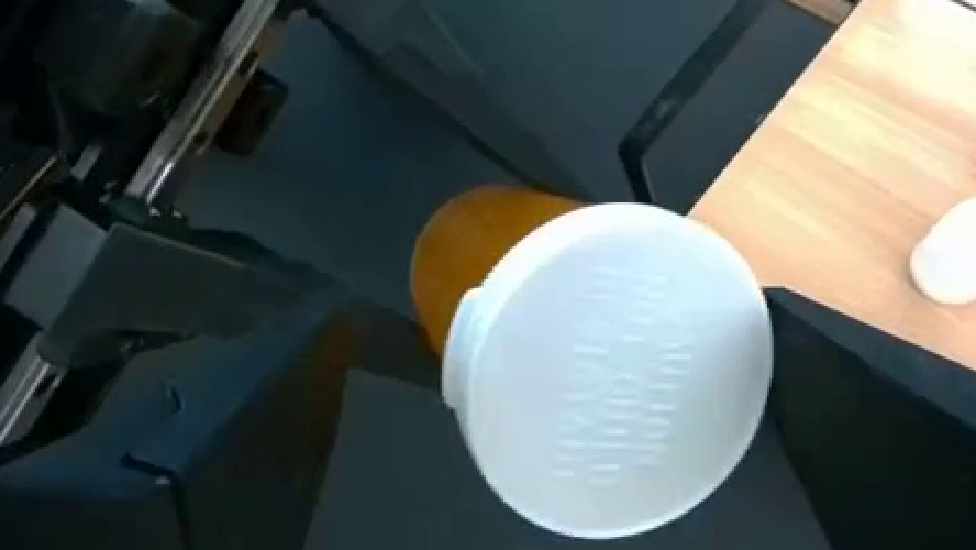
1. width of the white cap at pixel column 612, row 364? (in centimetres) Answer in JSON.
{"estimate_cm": 4.3}
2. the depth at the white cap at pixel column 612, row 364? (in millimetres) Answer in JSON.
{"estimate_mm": 90}
